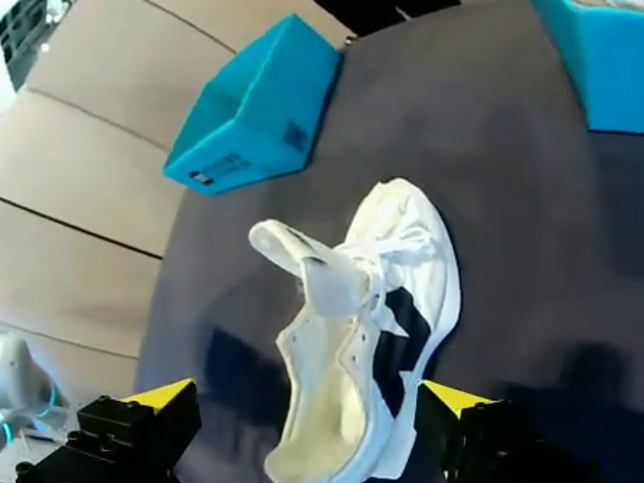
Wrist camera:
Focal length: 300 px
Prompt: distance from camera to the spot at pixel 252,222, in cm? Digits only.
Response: 53.1

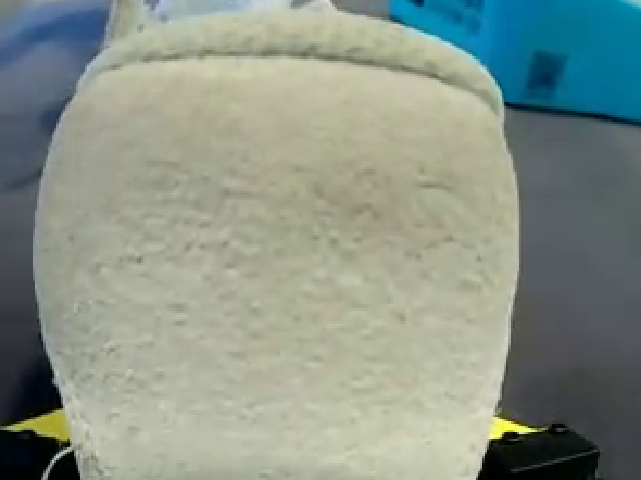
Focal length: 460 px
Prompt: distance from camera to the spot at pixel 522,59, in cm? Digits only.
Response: 38.9

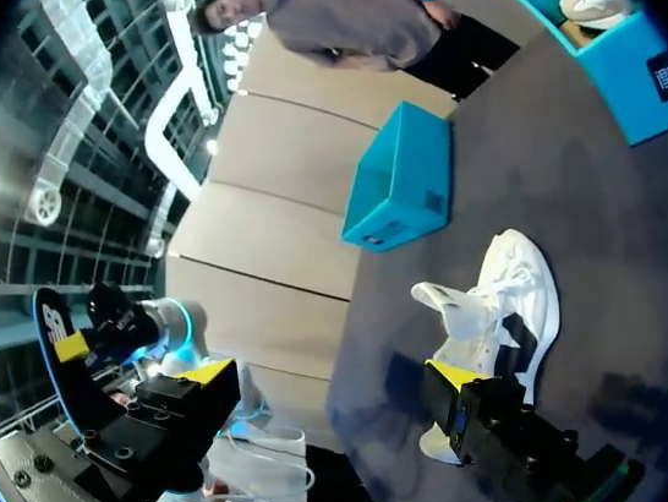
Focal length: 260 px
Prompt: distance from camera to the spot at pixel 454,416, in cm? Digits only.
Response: 7.2

